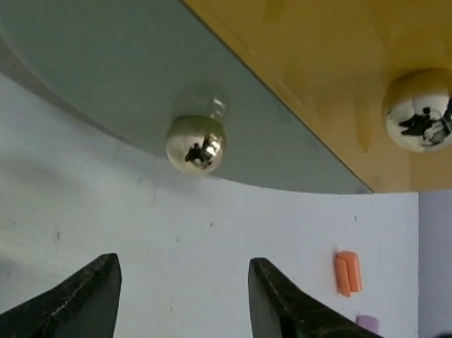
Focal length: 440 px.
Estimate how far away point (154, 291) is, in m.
0.228
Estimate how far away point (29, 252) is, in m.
0.172
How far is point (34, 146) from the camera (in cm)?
17.6
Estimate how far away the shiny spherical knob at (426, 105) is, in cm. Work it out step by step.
Physical span ≈ 2.1 cm
Endpoints: (426, 71), (426, 150)
Span in the image = 150 - 71 = 79 px
Distance from the camera = focal length · physical span / span in the image = 440 · 2.1 / 79 = 11.7 cm
